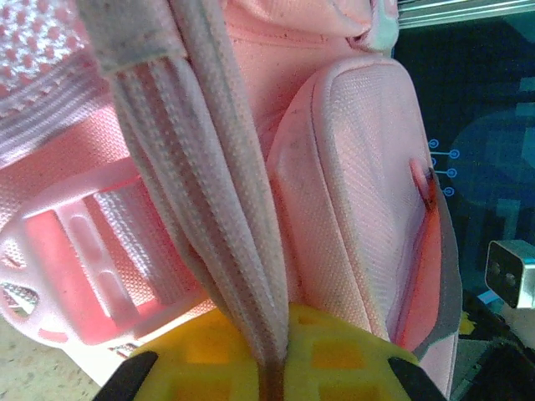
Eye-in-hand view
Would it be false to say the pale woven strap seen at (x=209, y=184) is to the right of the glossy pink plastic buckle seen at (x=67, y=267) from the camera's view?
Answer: no
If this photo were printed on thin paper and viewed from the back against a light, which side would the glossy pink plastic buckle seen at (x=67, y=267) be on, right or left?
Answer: right
